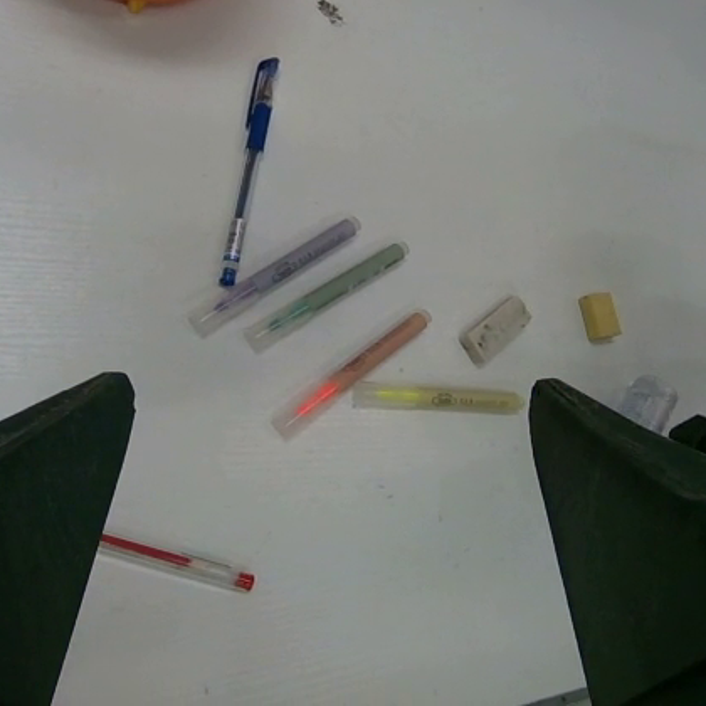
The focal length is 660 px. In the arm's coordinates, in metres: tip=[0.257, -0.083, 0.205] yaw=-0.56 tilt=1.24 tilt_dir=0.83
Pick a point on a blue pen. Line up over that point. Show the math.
Blue pen: at (259, 113)
Where the gripper would land: (150, 459)
Error right in the picture: about 0.041 m
Error up in the picture: about 0.198 m
Picture right, in the arm's axes = (cos(yaw), sin(yaw)) = (cos(-0.56), sin(-0.56)) = (0.847, -0.531)
Picture up, in the arm's axes = (-sin(yaw), cos(yaw)) = (0.531, 0.847)
Move = error right * picture right + error up * picture up = 0.041 * (0.847, -0.531) + 0.198 * (0.531, 0.847) = (0.140, 0.146) m
New position = tip + move = (0.257, -0.083) + (0.140, 0.146) = (0.397, 0.063) m
Distance to move = sqrt(0.140^2 + 0.146^2) = 0.202 m
Lined up before the move (within 0.02 m)? 0.202 >= 0.02, so no
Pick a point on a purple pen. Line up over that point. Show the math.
Purple pen: at (241, 298)
Where the gripper would land: (150, 459)
Error right in the picture: about 0.038 m
Error up in the picture: about 0.085 m
Picture right, in the arm's axes = (cos(yaw), sin(yaw)) = (cos(-0.56), sin(-0.56)) = (0.847, -0.531)
Picture up, in the arm's axes = (-sin(yaw), cos(yaw)) = (0.531, 0.847)
Move = error right * picture right + error up * picture up = 0.038 * (0.847, -0.531) + 0.085 * (0.531, 0.847) = (0.077, 0.052) m
New position = tip + move = (0.257, -0.083) + (0.077, 0.052) = (0.334, -0.031) m
Distance to move = sqrt(0.077^2 + 0.052^2) = 0.093 m
Lined up before the move (within 0.02 m)? 0.093 >= 0.02, so no
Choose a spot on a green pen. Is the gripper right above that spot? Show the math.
Green pen: at (281, 323)
Where the gripper would land: (150, 459)
Error right in the picture: about 0.062 m
Error up in the picture: about 0.076 m
Picture right, in the arm's axes = (cos(yaw), sin(yaw)) = (cos(-0.56), sin(-0.56)) = (0.847, -0.531)
Picture up, in the arm's axes = (-sin(yaw), cos(yaw)) = (0.531, 0.847)
Move = error right * picture right + error up * picture up = 0.062 * (0.847, -0.531) + 0.076 * (0.531, 0.847) = (0.093, 0.031) m
New position = tip + move = (0.257, -0.083) + (0.093, 0.031) = (0.350, -0.052) m
Distance to move = sqrt(0.093^2 + 0.031^2) = 0.098 m
Lined up (within 0.02 m)? 0.098 >= 0.02, so no
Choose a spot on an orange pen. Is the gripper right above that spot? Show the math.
Orange pen: at (385, 345)
Where the gripper would land: (150, 459)
Error right in the picture: about 0.125 m
Error up in the picture: about 0.069 m
Picture right, in the arm's axes = (cos(yaw), sin(yaw)) = (cos(-0.56), sin(-0.56)) = (0.847, -0.531)
Picture up, in the arm's axes = (-sin(yaw), cos(yaw)) = (0.531, 0.847)
Move = error right * picture right + error up * picture up = 0.125 * (0.847, -0.531) + 0.069 * (0.531, 0.847) = (0.143, -0.008) m
New position = tip + move = (0.257, -0.083) + (0.143, -0.008) = (0.400, -0.091) m
Distance to move = sqrt(0.143^2 + (-0.008)^2) = 0.143 m
Lined up (within 0.02 m)? 0.143 >= 0.02, so no
